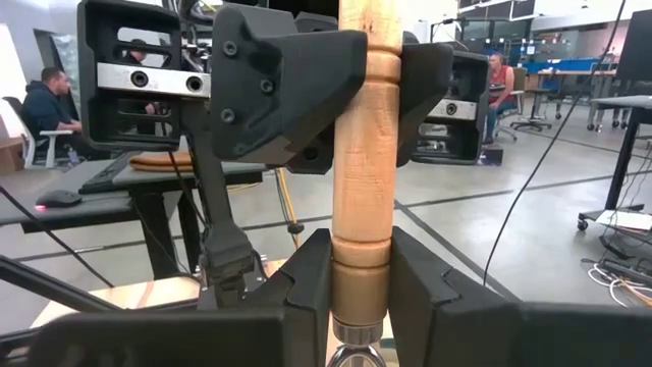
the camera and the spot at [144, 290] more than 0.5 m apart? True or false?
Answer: true
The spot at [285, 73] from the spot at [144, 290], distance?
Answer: 0.7 m
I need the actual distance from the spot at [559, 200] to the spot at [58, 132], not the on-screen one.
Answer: 4.9 m
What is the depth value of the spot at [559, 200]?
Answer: 3.1 m
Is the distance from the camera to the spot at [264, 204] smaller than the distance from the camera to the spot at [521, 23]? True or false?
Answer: true
